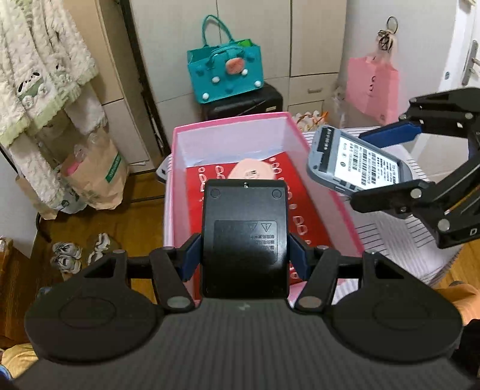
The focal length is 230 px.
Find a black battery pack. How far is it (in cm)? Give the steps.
Pixel: (245, 228)
Endpoints: (203, 238), (286, 238)
Span in the image = 286 − 203 = 83 px
Real span ≈ 5.7 cm
Depth = focal length × real span / span in the image = 230 × 5.7 / 83 = 15.8 cm
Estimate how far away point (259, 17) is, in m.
0.800
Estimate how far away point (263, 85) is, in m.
0.974
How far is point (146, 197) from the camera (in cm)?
124.2
